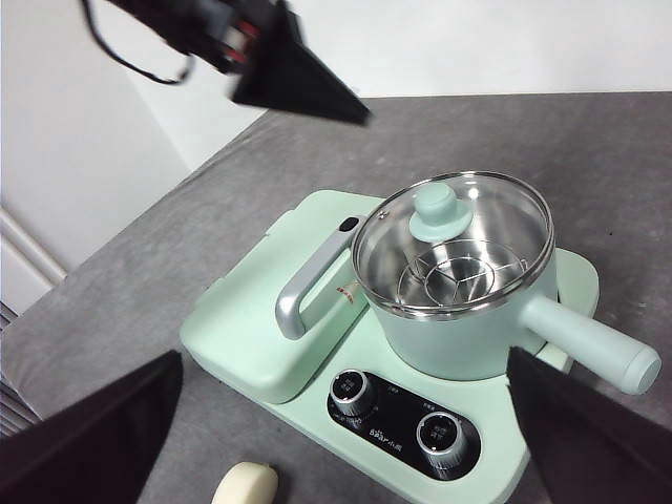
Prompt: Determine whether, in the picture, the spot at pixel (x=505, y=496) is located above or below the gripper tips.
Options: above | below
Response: below

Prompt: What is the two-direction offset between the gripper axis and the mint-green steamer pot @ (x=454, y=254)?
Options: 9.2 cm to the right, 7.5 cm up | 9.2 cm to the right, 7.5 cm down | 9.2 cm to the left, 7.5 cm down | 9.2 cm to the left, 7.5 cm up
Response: 9.2 cm to the right, 7.5 cm down

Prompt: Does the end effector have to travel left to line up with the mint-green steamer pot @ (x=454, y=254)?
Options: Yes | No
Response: No

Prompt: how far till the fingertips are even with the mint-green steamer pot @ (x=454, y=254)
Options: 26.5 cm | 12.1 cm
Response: 26.5 cm

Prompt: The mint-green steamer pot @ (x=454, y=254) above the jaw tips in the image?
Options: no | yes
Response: yes

